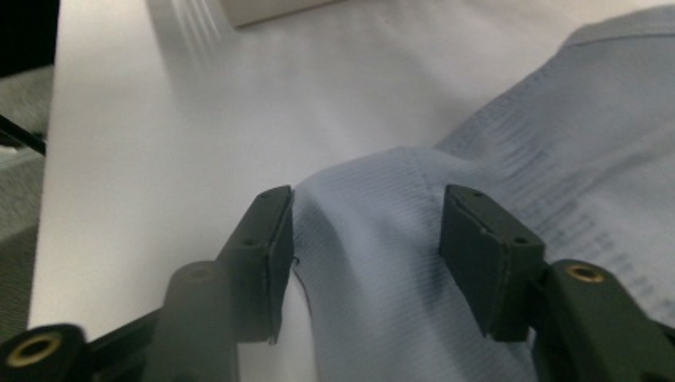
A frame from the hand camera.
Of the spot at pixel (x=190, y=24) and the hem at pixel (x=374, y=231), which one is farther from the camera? the spot at pixel (x=190, y=24)
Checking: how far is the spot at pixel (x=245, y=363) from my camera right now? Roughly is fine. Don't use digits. ten centimetres
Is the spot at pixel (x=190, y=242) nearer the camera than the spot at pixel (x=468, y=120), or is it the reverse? the spot at pixel (x=190, y=242)
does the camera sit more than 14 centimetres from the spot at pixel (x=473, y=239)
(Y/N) N
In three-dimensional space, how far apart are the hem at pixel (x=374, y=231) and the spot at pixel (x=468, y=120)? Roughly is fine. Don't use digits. eight centimetres
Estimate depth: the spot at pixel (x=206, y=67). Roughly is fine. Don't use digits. eighteen centimetres
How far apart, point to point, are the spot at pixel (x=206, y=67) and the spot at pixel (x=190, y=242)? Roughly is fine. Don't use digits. ten centimetres
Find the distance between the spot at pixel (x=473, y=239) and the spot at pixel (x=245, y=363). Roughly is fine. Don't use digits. seven centimetres
